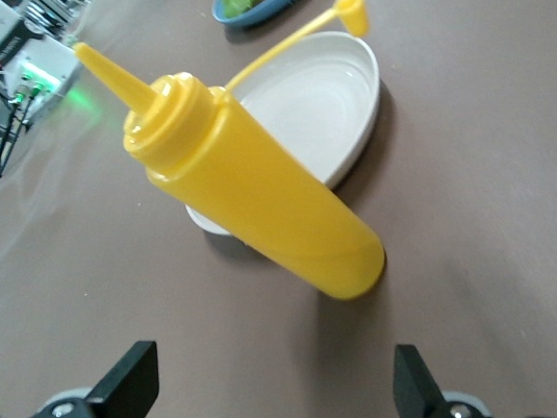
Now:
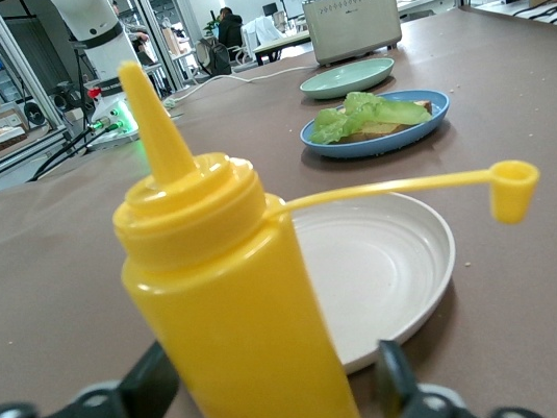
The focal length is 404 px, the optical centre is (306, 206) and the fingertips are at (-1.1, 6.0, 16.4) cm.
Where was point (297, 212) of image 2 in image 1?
[240, 88]
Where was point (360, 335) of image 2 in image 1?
[333, 159]
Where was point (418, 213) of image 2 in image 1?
[338, 43]
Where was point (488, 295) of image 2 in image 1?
[414, 84]
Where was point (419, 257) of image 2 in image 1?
[354, 80]
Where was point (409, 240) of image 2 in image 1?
[342, 69]
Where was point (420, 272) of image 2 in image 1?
[359, 91]
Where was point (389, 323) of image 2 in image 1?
[350, 141]
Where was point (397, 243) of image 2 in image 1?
[333, 76]
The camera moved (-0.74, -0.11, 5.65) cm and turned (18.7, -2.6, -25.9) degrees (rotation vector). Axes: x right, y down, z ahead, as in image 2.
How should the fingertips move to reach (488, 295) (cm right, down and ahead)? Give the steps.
In image 1: (414, 84)
Lens distortion: small
With the camera's turn undone = (414, 84) rotated by (-18.7, 2.6, 25.9) degrees = (444, 277)
Shift in x = 444 − 488 = -44 px
Pixels from centre = 444 − 306 = 138 px
Depth = (focal length × move right − pixels from centre × move ahead) ÷ shift = (404 × (-0.74) − 138 × 5.65) ÷ (-44) = (-298.96 − 779.7) ÷ (-44) = -1078.66 ÷ (-44) = 24.5 cm
Right of the camera = (x − centre x) × depth ÷ focal length = (488 − 306) × 24.5 ÷ 404 = 11.0 cm
Down from the camera = (y − centre y) × depth ÷ focal length = (295 − 206) × 24.5 ÷ 404 = 5.4 cm
Offset = (right, down, depth) − fingertips = (11.0, 5.4, 24.5) − (-1.1, 6.0, 16.4) = (12.1, -0.6, 8.1) cm
Would closing now pinch that exact spot? no
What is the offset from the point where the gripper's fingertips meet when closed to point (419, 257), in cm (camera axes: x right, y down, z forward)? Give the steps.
In image 1: (354, 80)
Lens distortion: small
With the camera's turn undone = (354, 80) rotated by (-18.7, 2.6, 25.9) degrees = (390, 247)
Shift in x = 390 − 419 = -29 px
Pixels from centre = 390 − 306 = 84 px
Depth = (focal length × move right − pixels from centre × move ahead) ÷ shift = (404 × (-0.74) − 84 × 5.65) ÷ (-29) = (-298.96 − 474.6) ÷ (-29) = -773.56 ÷ (-29) = 26.7 cm
Right of the camera = (x − centre x) × depth ÷ focal length = (419 − 306) × 26.7 ÷ 404 = 7.5 cm
Down from the camera = (y − centre y) × depth ÷ focal length = (257 − 206) × 26.7 ÷ 404 = 3.4 cm
Offset = (right, down, depth) − fingertips = (7.5, 3.4, 26.7) − (-1.1, 6.0, 16.4) = (8.6, -2.6, 10.3) cm
Would closing now pinch that exact spot? no
